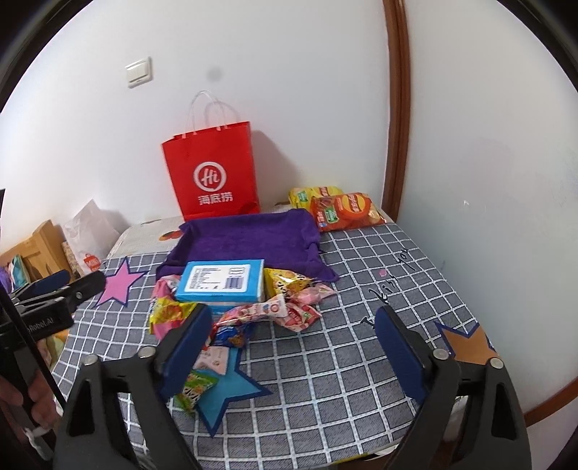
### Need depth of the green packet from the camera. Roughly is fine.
Approx. 240 mm

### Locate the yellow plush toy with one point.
Can't see any yellow plush toy

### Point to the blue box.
column 221, row 280

